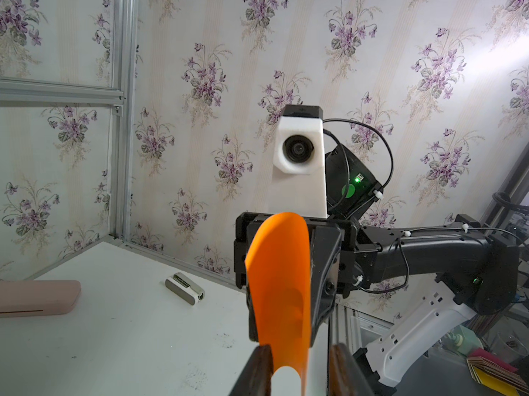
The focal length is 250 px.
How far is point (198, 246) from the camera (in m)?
0.82
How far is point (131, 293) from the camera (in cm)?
61.3
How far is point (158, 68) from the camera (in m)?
0.66
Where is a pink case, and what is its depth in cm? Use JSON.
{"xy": [17, 298], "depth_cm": 48.8}
